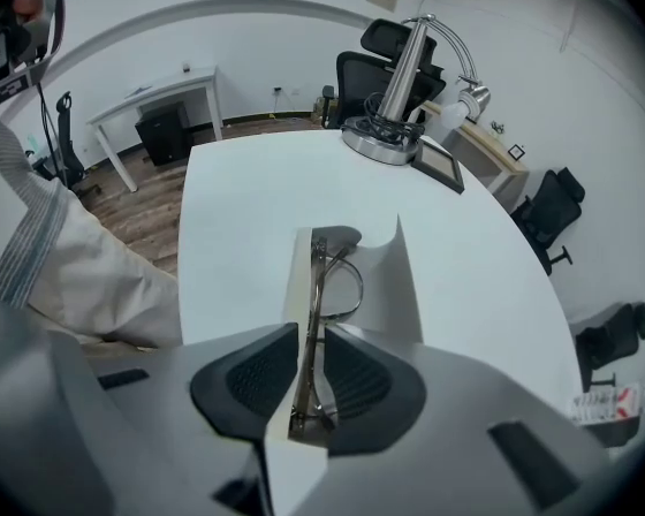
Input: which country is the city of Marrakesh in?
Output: Marrakesh is in Morocco.
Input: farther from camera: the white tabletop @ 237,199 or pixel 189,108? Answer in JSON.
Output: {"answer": "pixel 189,108"}
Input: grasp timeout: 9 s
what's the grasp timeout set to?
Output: 9 s
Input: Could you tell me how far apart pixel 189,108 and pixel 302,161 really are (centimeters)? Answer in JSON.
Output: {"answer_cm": 232.0}
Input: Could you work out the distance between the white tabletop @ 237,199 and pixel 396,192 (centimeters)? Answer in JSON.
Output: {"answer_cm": 22.0}
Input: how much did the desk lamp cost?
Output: Can't tell from the photo.
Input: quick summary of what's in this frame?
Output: A wrist or gripper camera view of a white table in an office, with glasses in an open case between the gripper's dark-padded jaws, a silver desk lamp behind, and black office chairs around the room.
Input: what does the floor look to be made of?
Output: Wood or wood-look planks.
